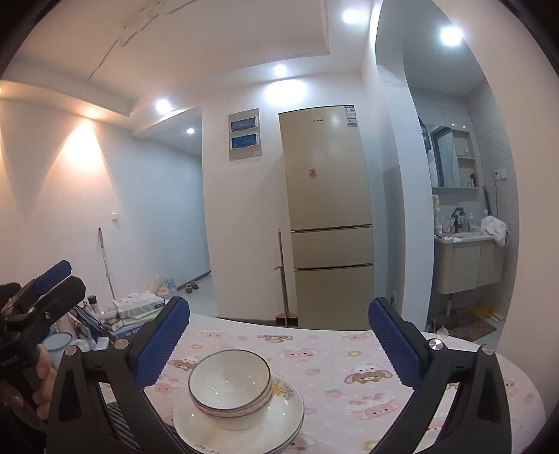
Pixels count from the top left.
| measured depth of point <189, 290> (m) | 3.15 |
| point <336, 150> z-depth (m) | 1.25 |
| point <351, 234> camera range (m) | 1.28 |
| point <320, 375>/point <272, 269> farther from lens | point <272, 269> |
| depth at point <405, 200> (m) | 1.25 |
